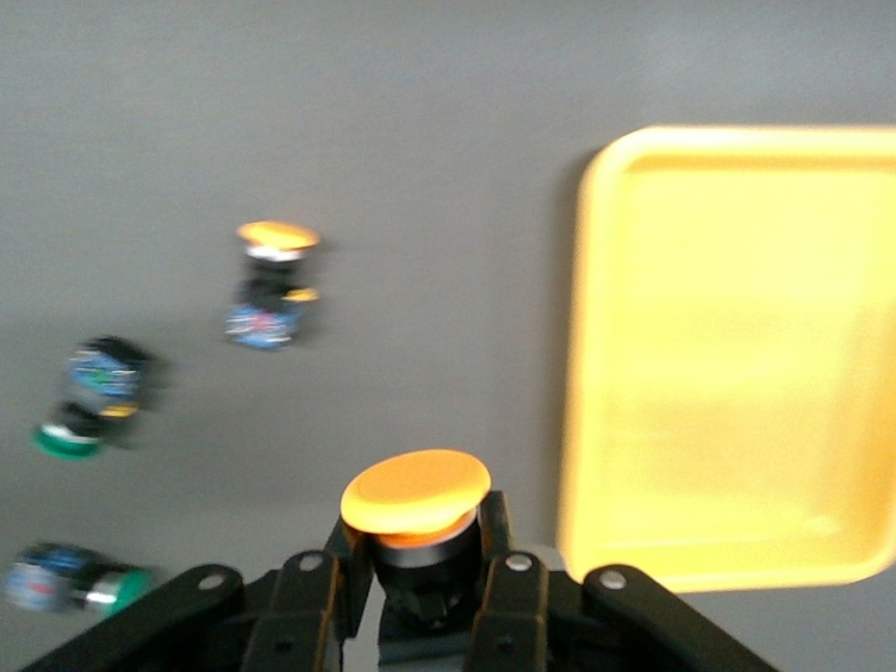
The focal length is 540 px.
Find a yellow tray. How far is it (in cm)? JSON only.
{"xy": [730, 451], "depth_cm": 41.3}
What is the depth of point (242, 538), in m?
0.412
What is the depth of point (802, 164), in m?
0.350
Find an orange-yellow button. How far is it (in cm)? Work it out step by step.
Position in the image: (415, 493)
Edge pixels: (342, 508), (490, 478)
Apparent span = sqrt((490 - 342)^2 + (508 - 478)^2) = 151 px
Real span ≈ 4.0 cm
Depth = focal length * real span / apparent span = 540 * 4.0 / 151 = 14.3 cm
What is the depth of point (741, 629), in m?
0.468
